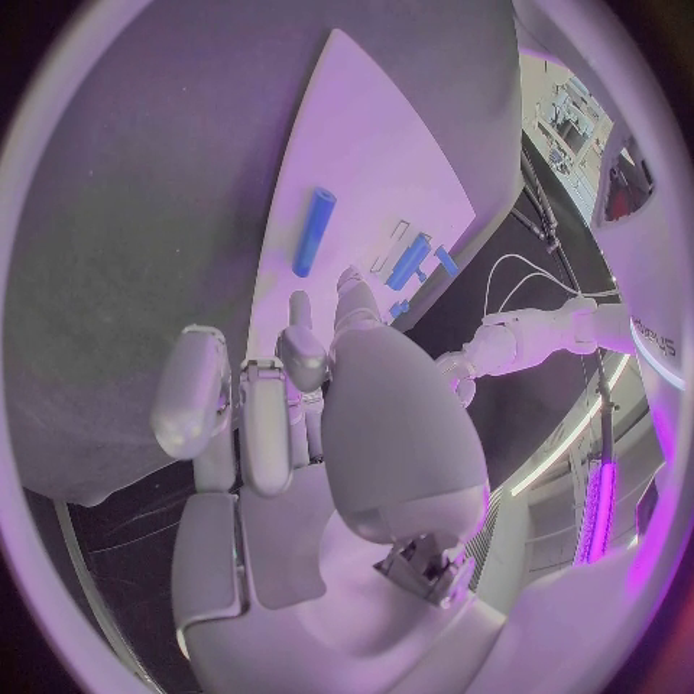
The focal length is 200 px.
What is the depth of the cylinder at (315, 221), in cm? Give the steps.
Actual size ~ 4.8 cm
Edges: (298, 274), (326, 191)
Size in pixels = sqrt((326 - 298)**2 + (274 - 191)**2) = 88 px
Depth = focal length * actual size / size in pixels = 200 * 4.8 / 88 = 10.9 cm
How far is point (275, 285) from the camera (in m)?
0.144
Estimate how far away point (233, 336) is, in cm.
16.0
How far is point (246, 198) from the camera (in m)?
0.086
